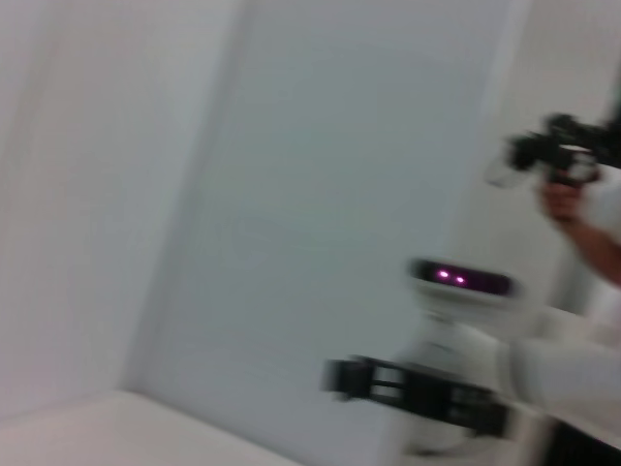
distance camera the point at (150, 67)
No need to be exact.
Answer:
75 centimetres
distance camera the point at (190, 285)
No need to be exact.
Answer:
94 centimetres
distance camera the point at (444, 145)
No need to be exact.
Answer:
89 centimetres
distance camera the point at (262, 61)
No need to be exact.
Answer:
93 centimetres
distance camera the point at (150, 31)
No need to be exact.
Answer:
72 centimetres
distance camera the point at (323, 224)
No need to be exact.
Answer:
91 centimetres
